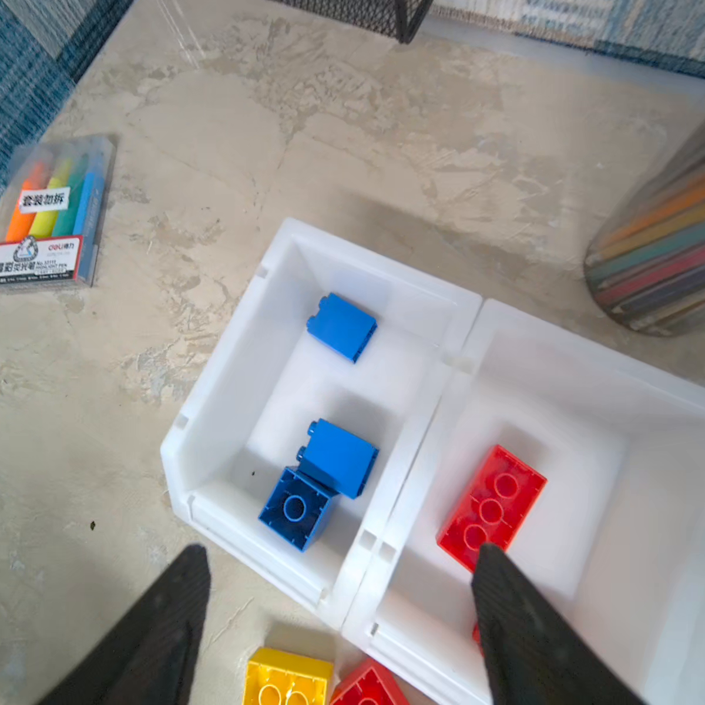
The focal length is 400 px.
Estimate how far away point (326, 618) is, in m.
0.217
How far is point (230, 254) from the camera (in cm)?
33.0
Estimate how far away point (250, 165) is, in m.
0.350
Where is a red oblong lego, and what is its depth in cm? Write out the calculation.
Pixel: (495, 504)
Edge pixels: (459, 562), (522, 461)
Span in pixels = sqrt((522 - 459)^2 + (562 - 461)^2) = 119 px
Real span ≈ 6.5 cm
Distance from the camera = focal length * real span / span in pixels = 400 * 6.5 / 119 = 21.8 cm
